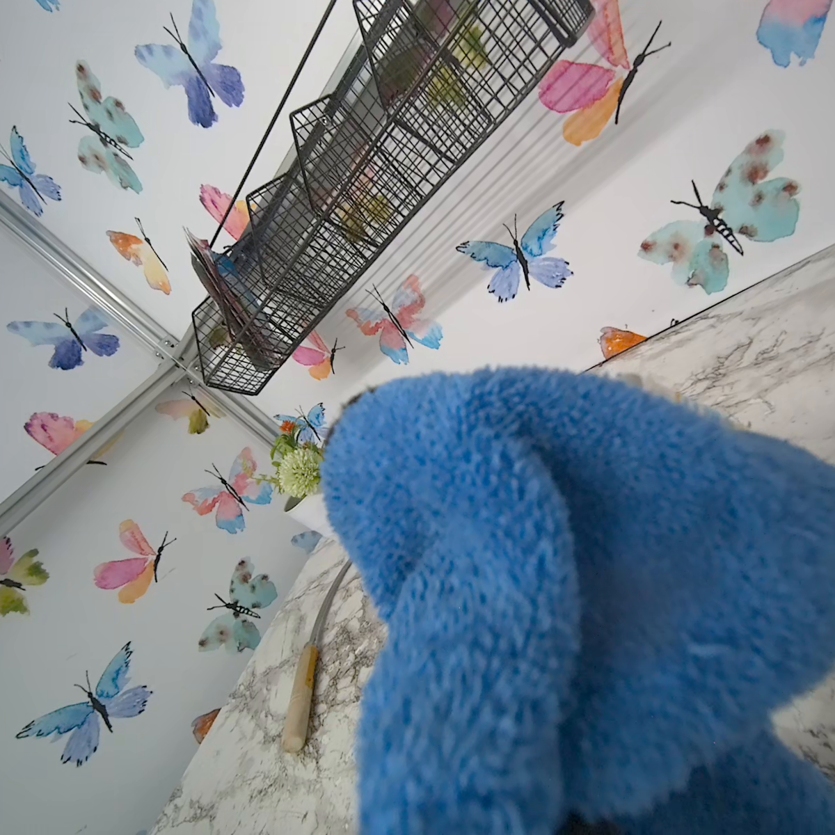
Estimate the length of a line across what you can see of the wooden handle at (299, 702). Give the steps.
Physical span ≈ 11.7 cm
Opposite edges: (292, 753), (308, 644)
Apparent span = √((308 - 292)² + (753 - 644)²) = 110 px
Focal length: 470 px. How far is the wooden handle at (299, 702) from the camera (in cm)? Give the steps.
Distance from the camera = focal length · physical span / apparent span = 470 · 11.7 / 110 = 50.0 cm
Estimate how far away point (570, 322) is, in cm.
58.8
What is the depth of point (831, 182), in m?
0.411
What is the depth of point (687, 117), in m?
0.422
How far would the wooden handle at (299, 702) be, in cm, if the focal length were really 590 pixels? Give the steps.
Distance from the camera = focal length · physical span / apparent span = 590 · 11.7 / 110 = 62.8 cm
